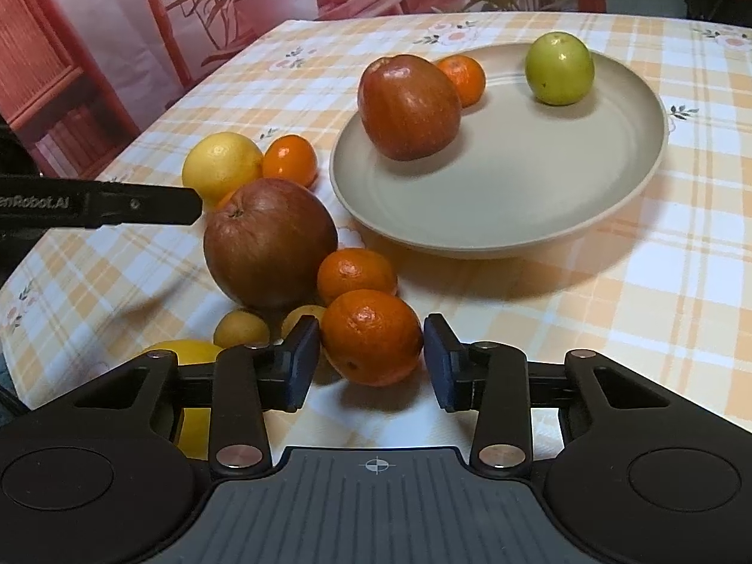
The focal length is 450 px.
**To nest the lemon onto the mandarin @ column 372, row 335, which horizontal direction must the lemon move as the camera sees it: left or right?
(a) right
(b) left**
a

**A list of the two items meant to run from left to right was accidentally written right to left. Which item heads that mistaken list, the lemon or the green fruit @ column 560, row 69?
(a) the lemon
(b) the green fruit**
b

**If a person looks straight into the lens, is the big apple @ column 270, row 243 on their left side relative to the green fruit @ column 560, row 69?
(a) yes
(b) no**
b

**If the big apple @ column 270, row 243 were shoved straight away from the red apple @ column 409, row 108, which way would it slide in the camera's view, left or right?
(a) left
(b) right**
a

